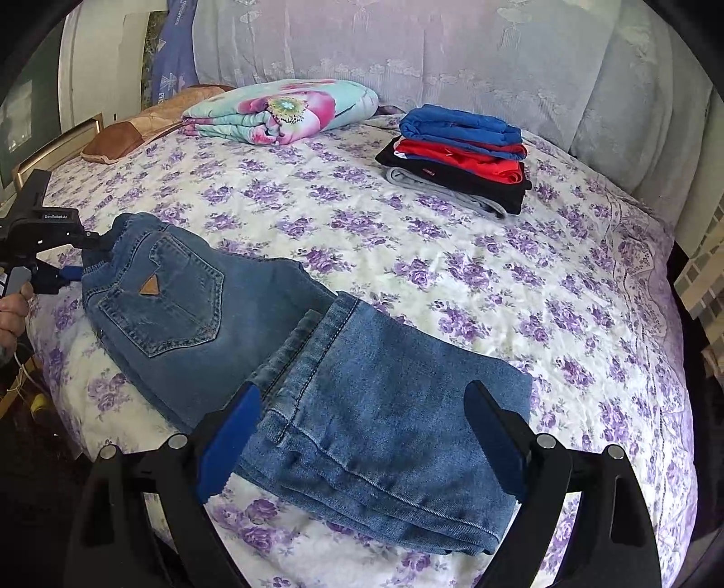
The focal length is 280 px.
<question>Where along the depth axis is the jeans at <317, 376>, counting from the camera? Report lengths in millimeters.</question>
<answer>It's 174 millimeters away.</answer>
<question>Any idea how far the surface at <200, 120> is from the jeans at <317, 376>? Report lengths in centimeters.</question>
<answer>That's roughly 78.9 centimeters.</answer>
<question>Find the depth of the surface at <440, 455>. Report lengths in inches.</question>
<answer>Roughly 6.2 inches.</answer>
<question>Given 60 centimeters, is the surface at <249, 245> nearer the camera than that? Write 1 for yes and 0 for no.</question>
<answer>1</answer>
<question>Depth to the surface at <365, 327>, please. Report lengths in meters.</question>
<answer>About 0.194 meters.</answer>
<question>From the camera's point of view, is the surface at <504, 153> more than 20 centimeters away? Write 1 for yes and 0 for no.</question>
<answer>1</answer>
